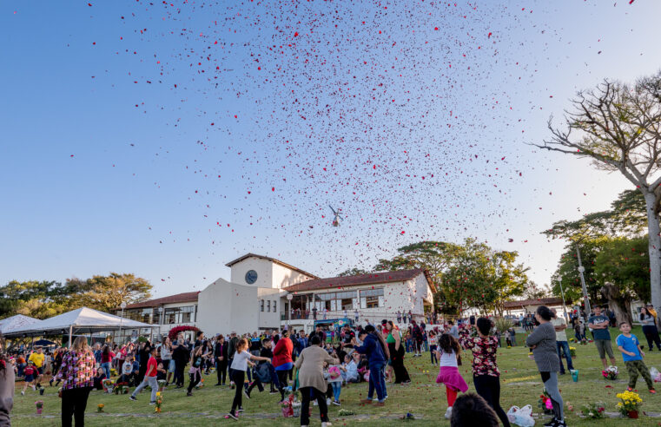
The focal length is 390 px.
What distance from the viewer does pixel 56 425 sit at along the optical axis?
27.2 ft

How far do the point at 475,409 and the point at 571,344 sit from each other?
23085mm

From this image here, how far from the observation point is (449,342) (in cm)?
675

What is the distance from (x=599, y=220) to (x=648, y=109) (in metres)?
21.3

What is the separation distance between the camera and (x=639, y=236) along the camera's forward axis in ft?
112

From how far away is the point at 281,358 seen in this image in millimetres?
9703

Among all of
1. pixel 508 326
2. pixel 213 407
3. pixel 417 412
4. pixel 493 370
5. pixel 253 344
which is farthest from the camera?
pixel 508 326

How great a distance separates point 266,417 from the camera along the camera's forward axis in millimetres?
8008

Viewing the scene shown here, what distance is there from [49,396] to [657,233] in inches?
1209

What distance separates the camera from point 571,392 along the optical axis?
26.5 ft

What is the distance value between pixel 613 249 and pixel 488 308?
1608 cm

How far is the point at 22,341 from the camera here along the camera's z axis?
127 feet

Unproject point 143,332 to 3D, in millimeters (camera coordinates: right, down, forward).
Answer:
(-22672, 14499, 47625)

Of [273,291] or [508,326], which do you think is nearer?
[508,326]

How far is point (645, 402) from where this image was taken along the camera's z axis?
6.74 metres

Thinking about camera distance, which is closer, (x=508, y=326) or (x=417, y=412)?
(x=417, y=412)

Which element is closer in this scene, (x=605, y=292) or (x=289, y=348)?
(x=289, y=348)

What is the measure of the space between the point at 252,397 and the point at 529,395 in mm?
7127

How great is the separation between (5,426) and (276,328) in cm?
3685

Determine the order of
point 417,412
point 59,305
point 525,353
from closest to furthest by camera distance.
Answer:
1. point 417,412
2. point 525,353
3. point 59,305

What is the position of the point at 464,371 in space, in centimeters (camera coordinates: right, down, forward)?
(460, 546, 1350)

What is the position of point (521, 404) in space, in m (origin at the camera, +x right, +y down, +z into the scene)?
(3.57, 3.58, 7.33)

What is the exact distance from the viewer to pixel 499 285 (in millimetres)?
45031
